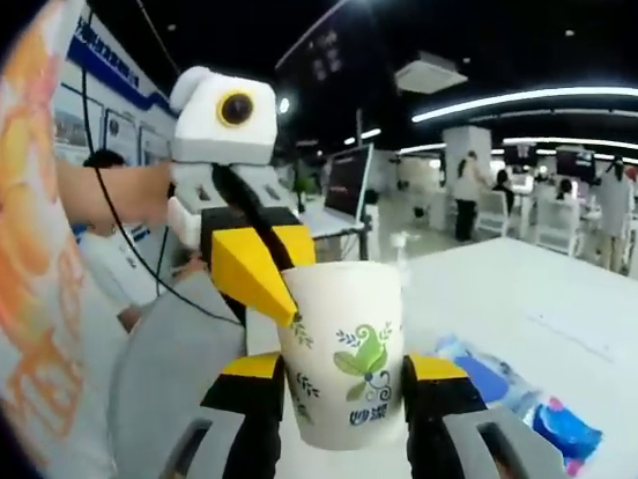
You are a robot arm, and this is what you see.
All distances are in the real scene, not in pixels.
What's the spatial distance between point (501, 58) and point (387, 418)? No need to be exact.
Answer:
137 in
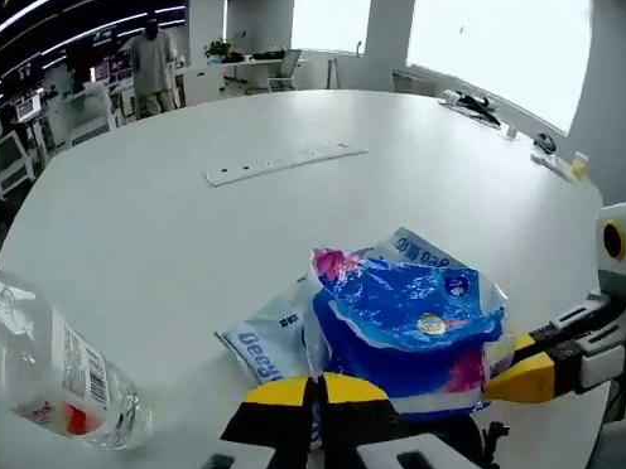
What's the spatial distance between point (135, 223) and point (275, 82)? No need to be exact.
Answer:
115 in
